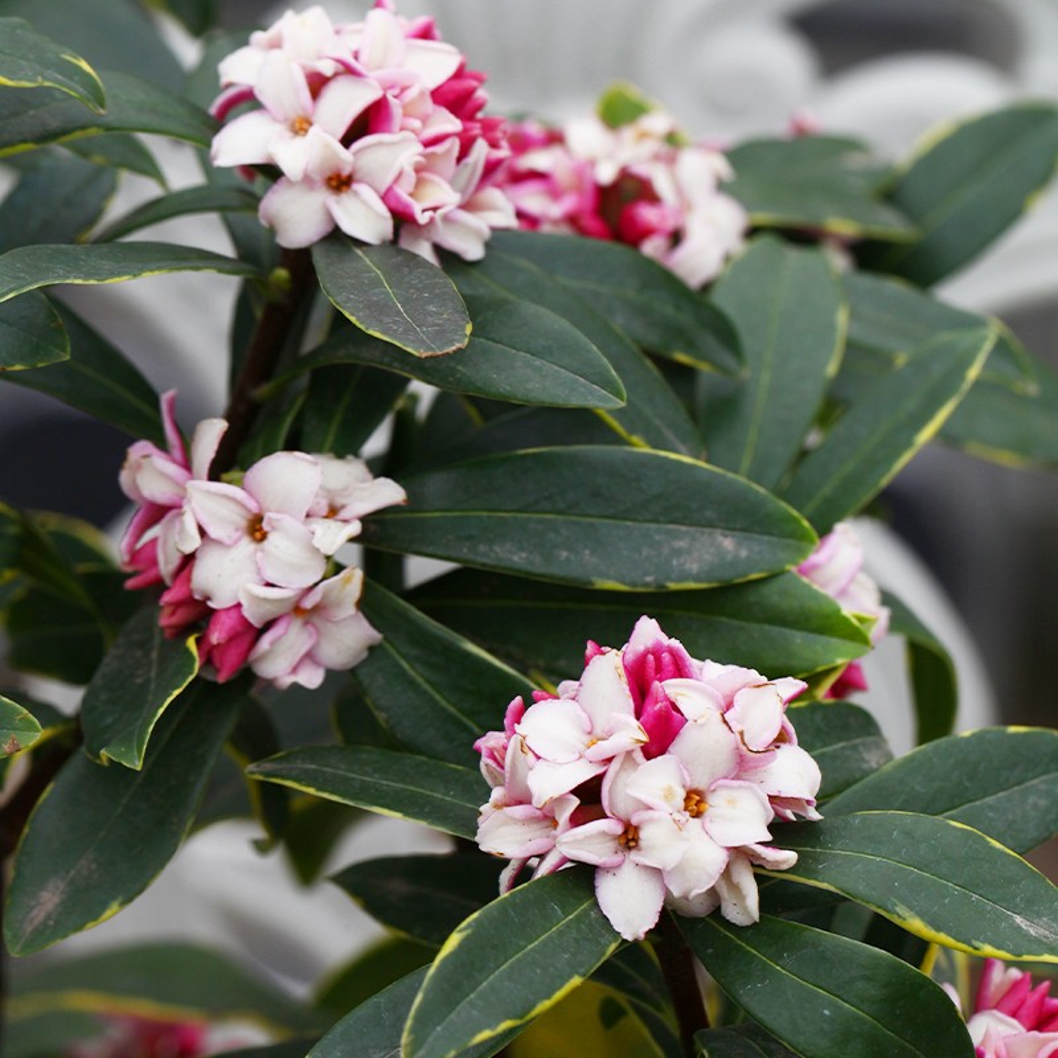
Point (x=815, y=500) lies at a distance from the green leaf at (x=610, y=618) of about 5.1 cm.
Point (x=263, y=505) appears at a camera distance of 32.0 cm.
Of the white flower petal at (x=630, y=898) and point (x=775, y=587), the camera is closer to the white flower petal at (x=630, y=898).
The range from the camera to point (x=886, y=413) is 36.8 cm.
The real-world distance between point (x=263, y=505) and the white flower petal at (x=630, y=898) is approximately 8.5 cm.
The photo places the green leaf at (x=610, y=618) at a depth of 33.4 cm.
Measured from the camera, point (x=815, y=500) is 36.4 cm away.
